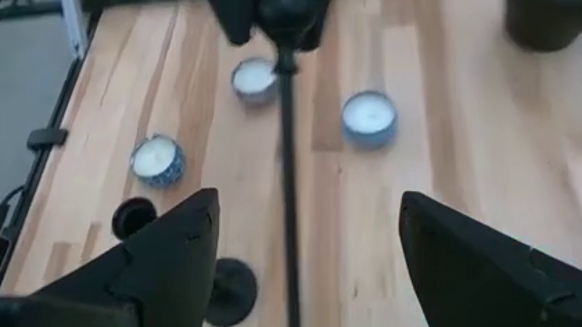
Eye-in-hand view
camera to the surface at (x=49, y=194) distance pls Somewhere near 576 millimeters.
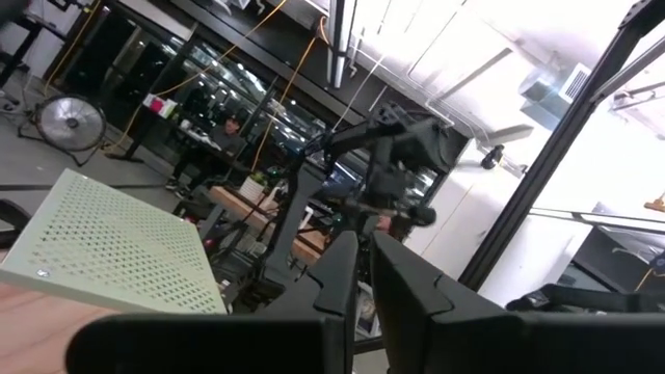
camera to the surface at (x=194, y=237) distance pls Somewhere near 601 millimeters.
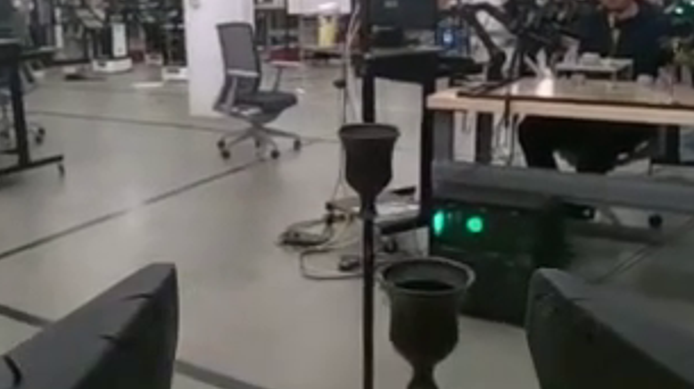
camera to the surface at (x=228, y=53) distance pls Somewhere near 5459 millimeters.
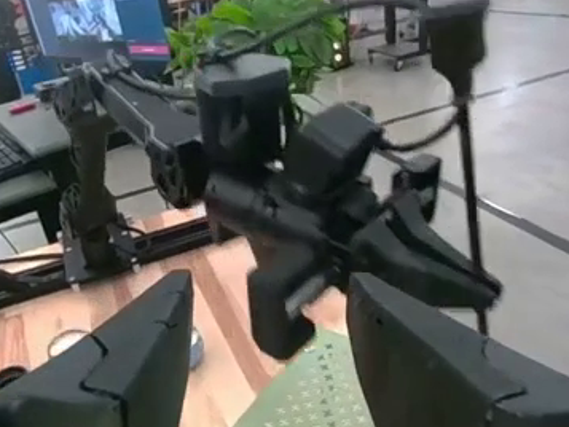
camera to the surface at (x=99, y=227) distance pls Somewhere near 815 millimeters.
